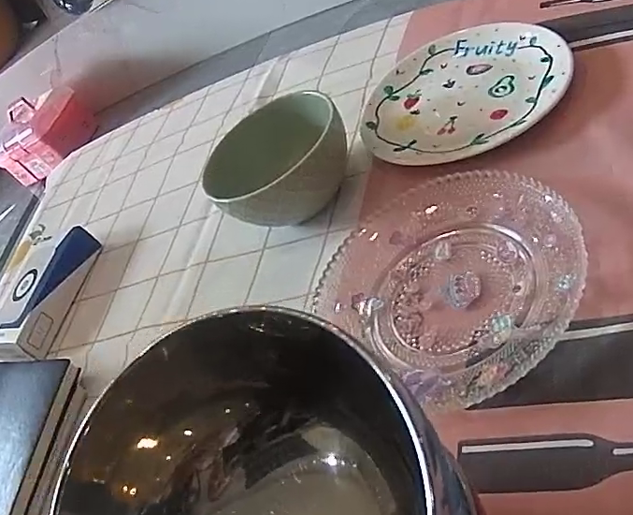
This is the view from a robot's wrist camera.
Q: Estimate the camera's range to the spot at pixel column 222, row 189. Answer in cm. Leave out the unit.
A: 44.4
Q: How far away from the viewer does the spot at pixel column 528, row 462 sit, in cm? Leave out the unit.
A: 26.5
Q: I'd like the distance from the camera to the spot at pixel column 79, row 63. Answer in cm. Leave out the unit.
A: 190.5
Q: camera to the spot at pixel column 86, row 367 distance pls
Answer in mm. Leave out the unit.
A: 480
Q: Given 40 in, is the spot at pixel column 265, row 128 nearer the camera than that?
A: yep
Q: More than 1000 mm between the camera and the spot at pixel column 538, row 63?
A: nope
